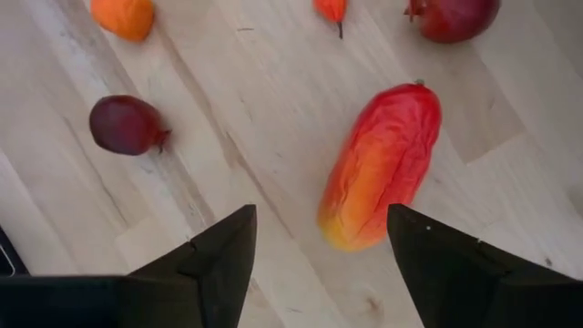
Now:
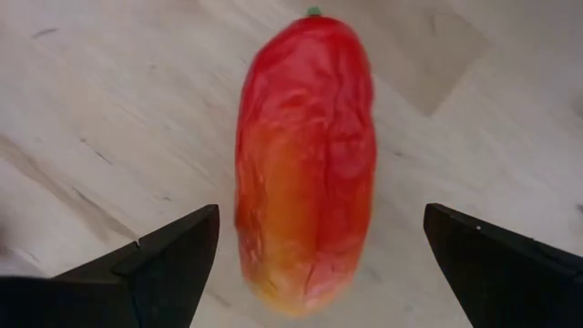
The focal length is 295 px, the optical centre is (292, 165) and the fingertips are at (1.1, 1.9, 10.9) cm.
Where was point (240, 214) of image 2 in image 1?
[337, 178]
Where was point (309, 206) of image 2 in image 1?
[379, 186]
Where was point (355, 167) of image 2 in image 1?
[412, 175]
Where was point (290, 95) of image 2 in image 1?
[393, 124]
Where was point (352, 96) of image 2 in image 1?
[425, 135]
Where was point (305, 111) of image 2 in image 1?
[398, 136]
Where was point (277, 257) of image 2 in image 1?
[350, 208]
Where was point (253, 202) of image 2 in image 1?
[349, 174]
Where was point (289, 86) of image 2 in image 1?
[394, 119]
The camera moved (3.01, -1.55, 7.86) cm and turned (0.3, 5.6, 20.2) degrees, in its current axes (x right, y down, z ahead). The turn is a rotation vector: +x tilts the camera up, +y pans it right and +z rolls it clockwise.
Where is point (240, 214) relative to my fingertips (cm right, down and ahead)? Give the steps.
Same point in image 1: (337, 178)
Lens distortion: small
Without the rotation = (337, 178) rotated by (-0.3, -5.6, -20.2) degrees = (310, 168)
Parallax in x = 310 - 240 = 70 px
Pixels from centre = 310 - 292 = 18 px
Depth = (focal length * move right - pixels from centre * move ahead) / parallax = (295 * 3.01 - 18 * 7.86) / 70 = (887.95 - 141.48) / 70 = 746.47 / 70 = 10.7 cm
Right of the camera = (x - centre x) * depth / focal length = (240 - 292) * 10.7 / 295 = -1.9 cm
Down from the camera = (y - centre y) * depth / focal length = (214 - 165) * 10.7 / 295 = 1.8 cm
From the fingertips = (right, down, depth) - fingertips = (-1.9, 1.8, 10.7) - (1.1, 1.9, 10.9) = (-3.0, -0.1, -0.2) cm
If I closed now, would that point be between the fingertips? maybe
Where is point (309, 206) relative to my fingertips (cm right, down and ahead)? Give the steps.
Same point in image 1: (379, 186)
Lens distortion: small
Without the rotation = (379, 186) rotated by (-0.3, -5.6, -20.2) degrees = (351, 161)
Parallax in y = 161 - 206 = -45 px
Pixels from centre = 161 - 165 = -4 px
Depth = (focal length * move down - pixels from centre * move ahead) / parallax = (295 * (-1.55) - (-4) * 7.86) / (-45) = (-457.25 - (-31.44)) / (-45) = -425.81 / (-45) = 9.5 cm
Right of the camera = (x - centre x) * depth / focal length = (309 - 292) * 9.5 / 295 = 0.5 cm
Down from the camera = (y - centre y) * depth / focal length = (206 - 165) * 9.5 / 295 = 1.3 cm
From the fingertips = (right, down, depth) - fingertips = (0.5, 1.3, 9.5) - (1.1, 1.9, 10.9) = (-0.6, -0.6, -1.4) cm
If I closed now, would that point be between the fingertips? maybe
